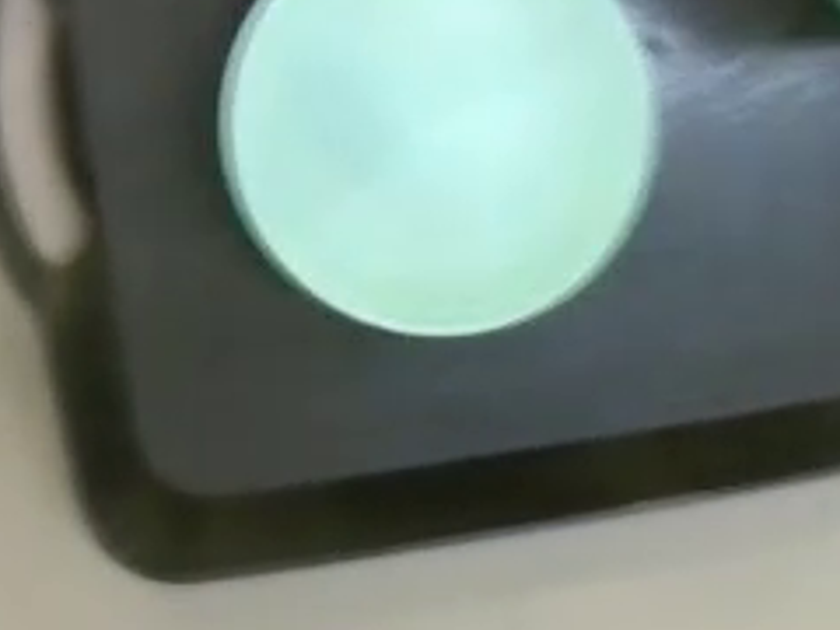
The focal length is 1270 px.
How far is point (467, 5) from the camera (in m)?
0.356
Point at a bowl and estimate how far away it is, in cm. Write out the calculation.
Location: (439, 117)
Edge pixels: (218, 122), (659, 122)
Size in the image = 659 - 218 = 441 px
True size ≈ 13.2 cm
Distance = focal length × true size / size in the image = 1270 × 13.2 / 441 = 38.0 cm
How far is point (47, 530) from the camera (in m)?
0.392
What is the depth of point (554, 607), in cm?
45.5
